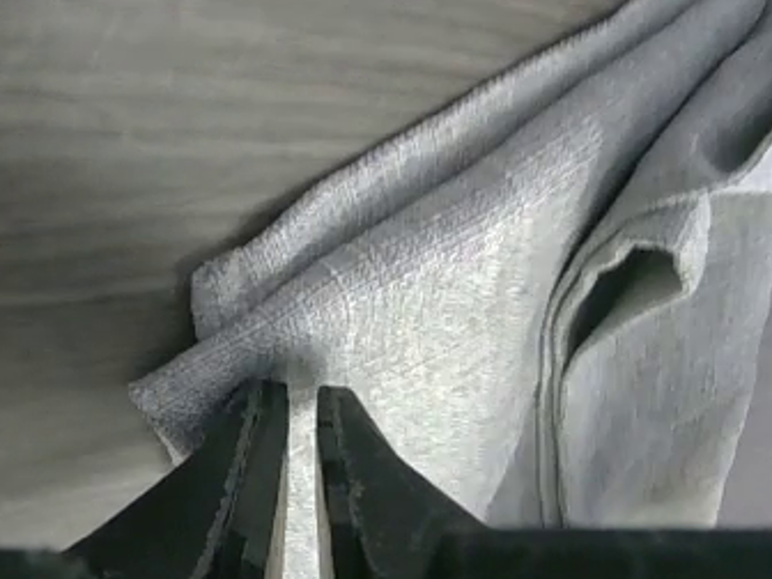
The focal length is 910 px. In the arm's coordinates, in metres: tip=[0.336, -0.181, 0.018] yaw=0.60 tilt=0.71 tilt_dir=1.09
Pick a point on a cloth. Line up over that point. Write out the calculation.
Cloth: pixel (534, 279)
Going straight down, the gripper lands at: (267, 372)
Error right in the image ≈ 0.057 m
Error up in the image ≈ 0.001 m
Image right, in the arm's axes = (cos(yaw), sin(yaw)) = (cos(0.60), sin(0.60)) = (0.825, 0.565)
Image up, in the arm's axes = (-sin(yaw), cos(yaw)) = (-0.565, 0.825)
Move = error right × image right + error up × image up = 0.057 × (0.825, 0.565) + 0.001 × (-0.565, 0.825) = (0.046, 0.033) m
Target = tip + move = (0.336, -0.181) + (0.046, 0.033) = (0.382, -0.148) m
Distance to move = √(0.046² + 0.033²) = 0.057 m
Lined up already (within 0.02 m)? 0.057 ≥ 0.02, so no
